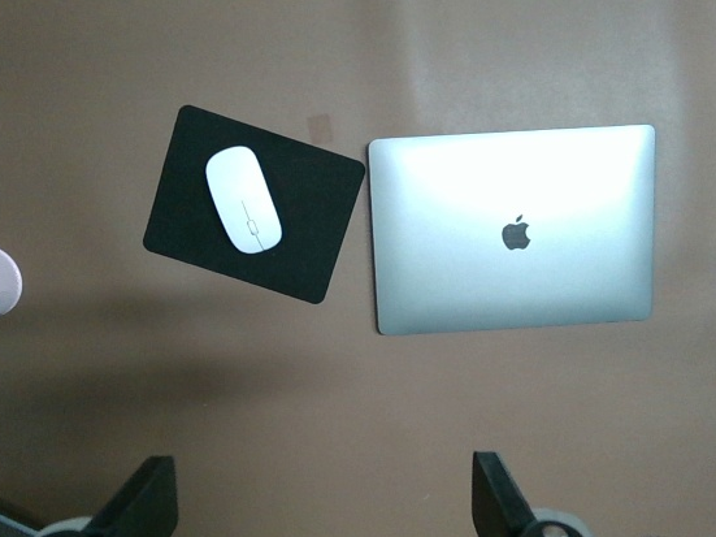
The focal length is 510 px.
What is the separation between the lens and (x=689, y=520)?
589 millimetres

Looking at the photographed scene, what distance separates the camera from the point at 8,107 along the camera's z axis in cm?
52.6

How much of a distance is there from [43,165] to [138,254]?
135 mm

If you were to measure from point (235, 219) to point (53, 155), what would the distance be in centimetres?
21.0

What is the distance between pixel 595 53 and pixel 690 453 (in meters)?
0.462

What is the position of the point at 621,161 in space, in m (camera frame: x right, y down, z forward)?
(0.278, -0.112, 0.529)

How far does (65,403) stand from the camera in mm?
570

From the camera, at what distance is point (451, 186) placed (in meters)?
0.531

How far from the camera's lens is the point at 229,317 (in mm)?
556

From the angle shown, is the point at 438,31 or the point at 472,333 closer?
the point at 438,31

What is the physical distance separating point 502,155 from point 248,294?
1.014ft

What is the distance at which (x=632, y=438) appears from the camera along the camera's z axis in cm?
57.5

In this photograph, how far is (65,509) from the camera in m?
0.587

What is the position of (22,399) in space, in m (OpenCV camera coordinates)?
(-0.383, 0.150, 0.570)

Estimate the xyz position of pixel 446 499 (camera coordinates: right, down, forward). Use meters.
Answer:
(0.104, 0.272, 0.585)

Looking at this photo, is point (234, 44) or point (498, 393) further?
point (498, 393)

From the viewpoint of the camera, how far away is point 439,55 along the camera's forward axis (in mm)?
519

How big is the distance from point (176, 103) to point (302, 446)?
401mm

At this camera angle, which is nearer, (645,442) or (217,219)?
(217,219)

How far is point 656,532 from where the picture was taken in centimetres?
59.1

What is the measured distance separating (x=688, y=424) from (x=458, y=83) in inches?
18.34
